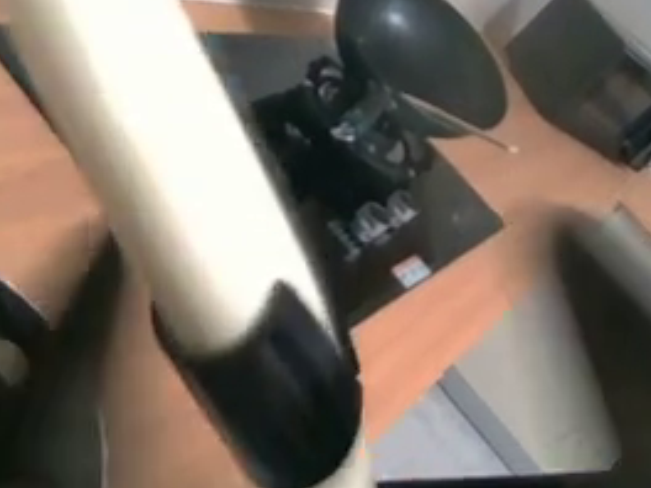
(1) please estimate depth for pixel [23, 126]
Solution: 66.1 cm.
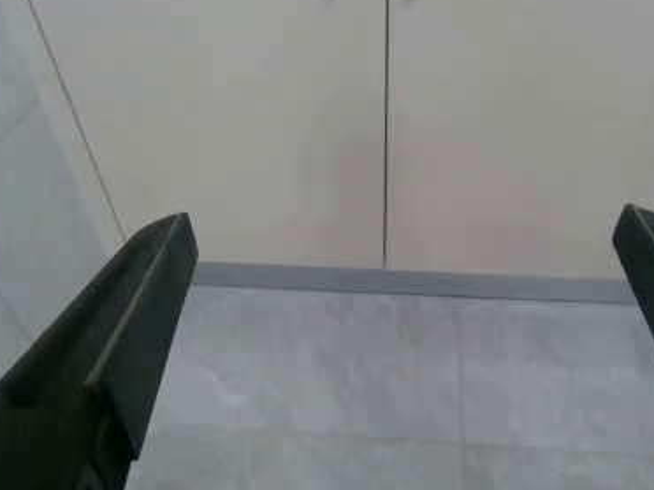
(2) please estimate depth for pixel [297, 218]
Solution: 85.3 cm.
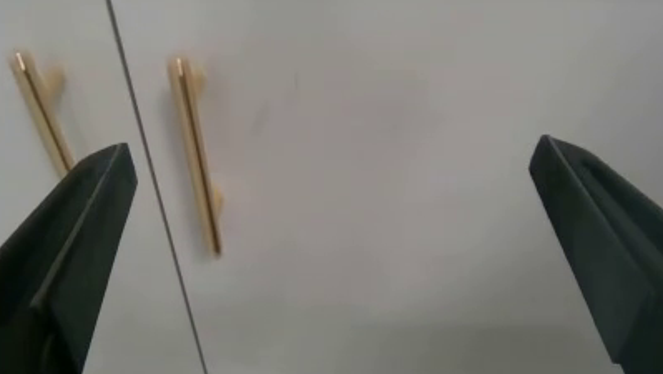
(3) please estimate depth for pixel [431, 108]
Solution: 28.0 cm.
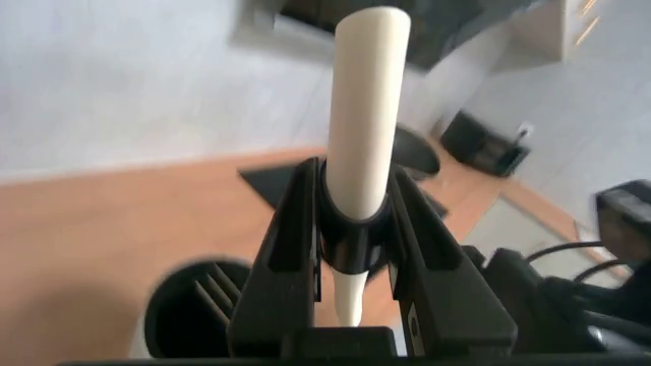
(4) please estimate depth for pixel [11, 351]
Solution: 35.6 cm.
